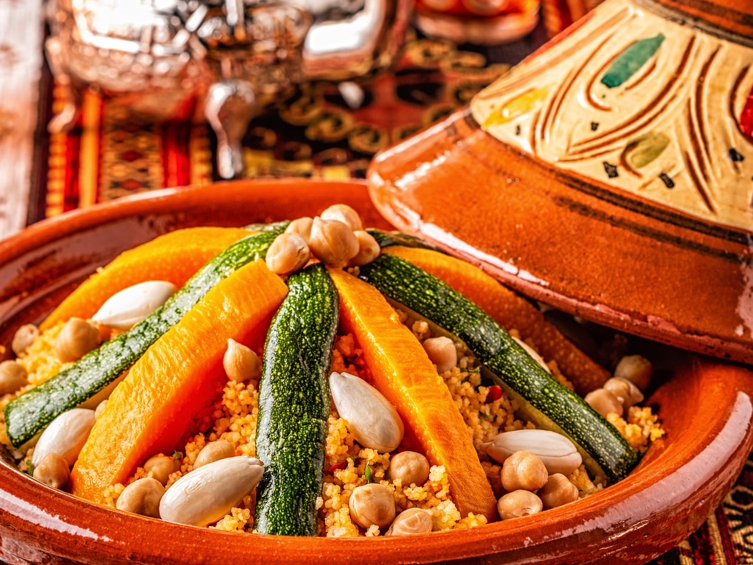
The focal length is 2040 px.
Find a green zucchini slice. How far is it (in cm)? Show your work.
Pixel: (125, 345)
Edge pixels: (9, 434), (285, 222)
Size in pixels = √((285 - 9)² + (434 - 222)²) = 348 px
Actual size ≈ 9.1 cm
Distance = focal length · actual size / size in pixels = 2040 · 9.1 / 348 = 53.3 cm
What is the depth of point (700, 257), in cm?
55.3
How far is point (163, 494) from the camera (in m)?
0.501
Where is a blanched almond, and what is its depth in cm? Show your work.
Pixel: (210, 491)
Edge pixels: (160, 517), (260, 465)
Size in pixels = √((260 - 160)² + (517 - 465)²) = 113 px
Actual size ≈ 2.7 cm
Distance = focal length · actual size / size in pixels = 2040 · 2.7 / 113 = 48.7 cm
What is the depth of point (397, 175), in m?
0.606
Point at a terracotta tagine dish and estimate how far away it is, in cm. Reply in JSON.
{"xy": [295, 415], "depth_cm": 50.5}
